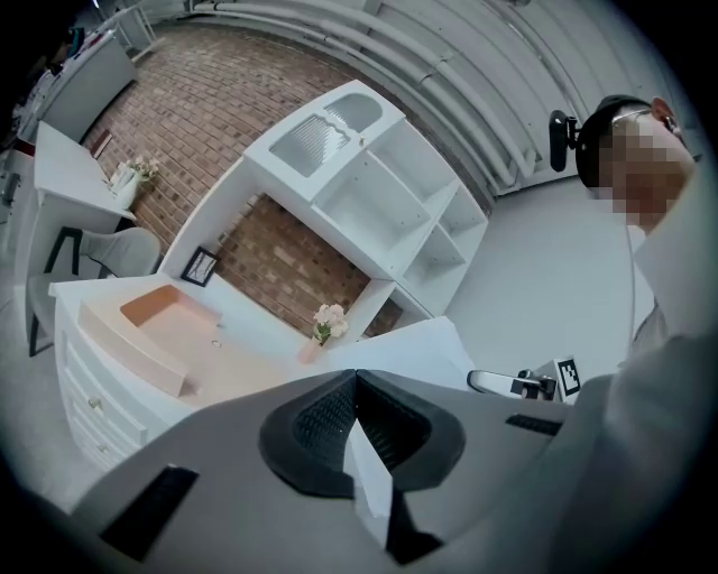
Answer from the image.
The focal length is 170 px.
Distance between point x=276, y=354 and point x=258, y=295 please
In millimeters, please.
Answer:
318 mm.
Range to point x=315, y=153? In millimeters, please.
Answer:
482 mm.
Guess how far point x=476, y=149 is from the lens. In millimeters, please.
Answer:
942 mm.
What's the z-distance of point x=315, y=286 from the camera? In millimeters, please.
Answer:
837 mm.
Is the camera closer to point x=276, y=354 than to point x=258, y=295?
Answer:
Yes.
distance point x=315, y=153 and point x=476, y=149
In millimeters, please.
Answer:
1341 mm.
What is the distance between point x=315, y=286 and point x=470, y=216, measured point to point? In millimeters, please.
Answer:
950 mm.
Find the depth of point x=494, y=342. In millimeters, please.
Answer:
711 mm.
